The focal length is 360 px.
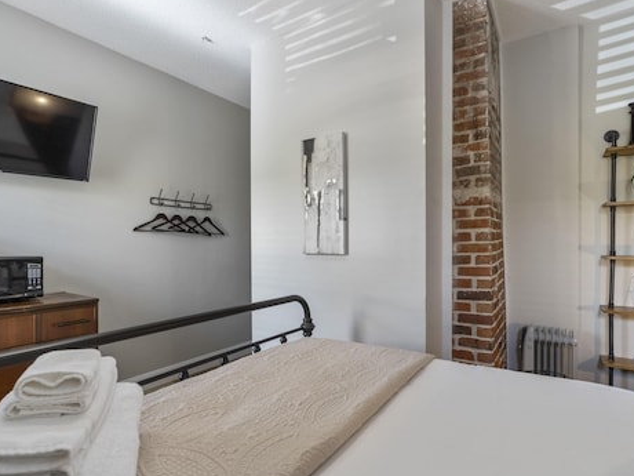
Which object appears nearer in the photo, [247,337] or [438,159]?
[438,159]

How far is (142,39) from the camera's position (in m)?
2.63

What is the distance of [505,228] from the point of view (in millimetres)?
2559

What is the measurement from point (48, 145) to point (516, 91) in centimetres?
316

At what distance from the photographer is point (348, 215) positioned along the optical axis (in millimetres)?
2102

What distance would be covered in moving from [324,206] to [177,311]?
184cm

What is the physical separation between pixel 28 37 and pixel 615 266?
13.2ft

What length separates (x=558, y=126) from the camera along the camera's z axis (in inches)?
92.9

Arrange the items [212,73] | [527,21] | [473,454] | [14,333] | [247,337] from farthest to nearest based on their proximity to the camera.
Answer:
[247,337], [212,73], [527,21], [14,333], [473,454]

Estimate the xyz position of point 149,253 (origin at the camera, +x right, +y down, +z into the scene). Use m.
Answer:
(-1.34, 0.12, 3.03)

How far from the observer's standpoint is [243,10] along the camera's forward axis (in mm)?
2243

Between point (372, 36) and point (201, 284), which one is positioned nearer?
point (372, 36)

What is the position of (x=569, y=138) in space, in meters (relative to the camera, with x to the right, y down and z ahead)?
(1.74, -0.68, 2.32)

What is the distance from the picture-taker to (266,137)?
250 centimetres

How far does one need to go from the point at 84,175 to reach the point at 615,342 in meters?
3.69

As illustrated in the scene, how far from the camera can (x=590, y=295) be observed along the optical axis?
228 centimetres

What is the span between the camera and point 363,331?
2.05 m

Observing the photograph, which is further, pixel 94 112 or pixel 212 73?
pixel 212 73

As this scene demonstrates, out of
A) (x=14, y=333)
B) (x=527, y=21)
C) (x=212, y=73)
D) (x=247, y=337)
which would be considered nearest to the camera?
(x=14, y=333)

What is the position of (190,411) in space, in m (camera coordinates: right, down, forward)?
(-0.32, 0.45, 0.97)

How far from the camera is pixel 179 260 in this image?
3.26 m

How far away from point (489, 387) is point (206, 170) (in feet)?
10.0

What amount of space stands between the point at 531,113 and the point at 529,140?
188 mm
